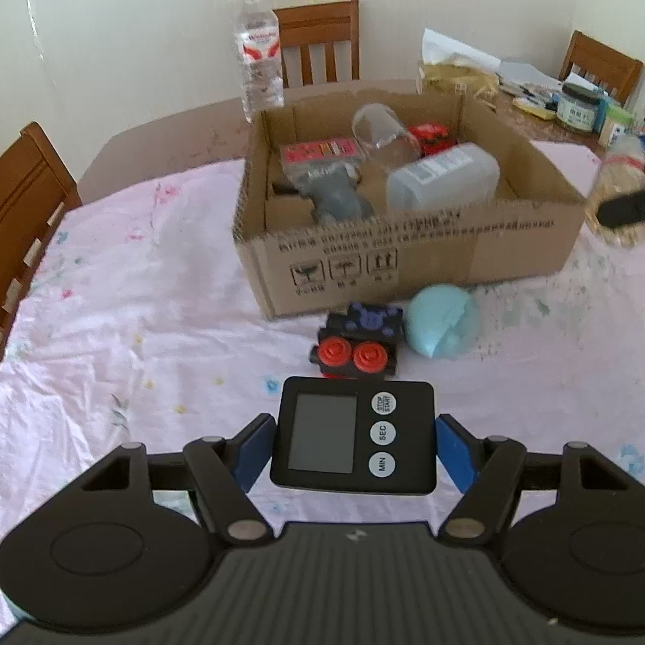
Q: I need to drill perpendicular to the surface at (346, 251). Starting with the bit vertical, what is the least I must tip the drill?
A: 90 degrees
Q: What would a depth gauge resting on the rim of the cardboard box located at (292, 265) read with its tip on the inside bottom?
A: 0.065 m
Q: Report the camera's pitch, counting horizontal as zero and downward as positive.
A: 53 degrees
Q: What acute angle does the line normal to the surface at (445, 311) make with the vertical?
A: 3 degrees
